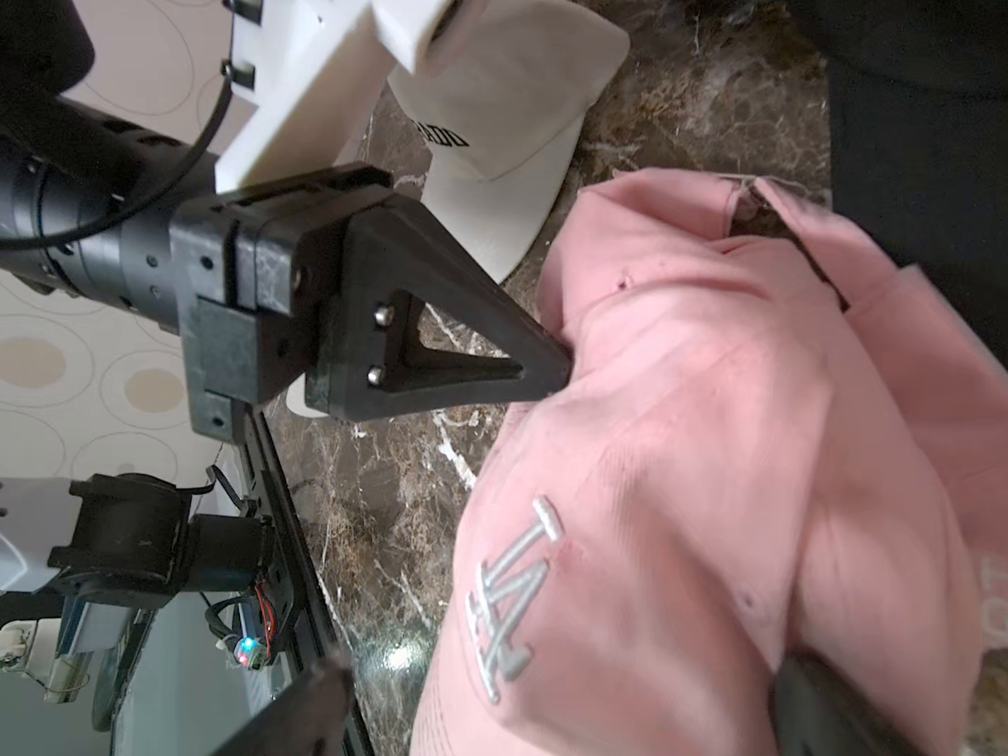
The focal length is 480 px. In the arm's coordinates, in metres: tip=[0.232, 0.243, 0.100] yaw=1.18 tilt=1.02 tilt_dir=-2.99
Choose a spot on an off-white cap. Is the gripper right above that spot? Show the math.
Off-white cap: pixel (497, 115)
Where the gripper would land: (744, 650)
Gap right in the image ~ -0.087 m
Gap up in the image ~ 0.252 m
Image right, in the arm's axes = (cos(yaw), sin(yaw)) = (cos(1.18), sin(1.18)) = (0.381, 0.925)
Image up, in the arm's axes = (-sin(yaw), cos(yaw)) = (-0.925, 0.381)
Move = gap right * image right + gap up * image up = -0.087 * (0.381, 0.925) + 0.252 * (-0.925, 0.381) = (-0.266, 0.016) m
Goal = tip + move = (0.232, 0.243) + (-0.266, 0.016) = (-0.034, 0.259) m
Distance to move = sqrt((-0.266)**2 + 0.016**2) = 0.266 m
Lined up (within 0.02 m)? 0.266 >= 0.02, so no
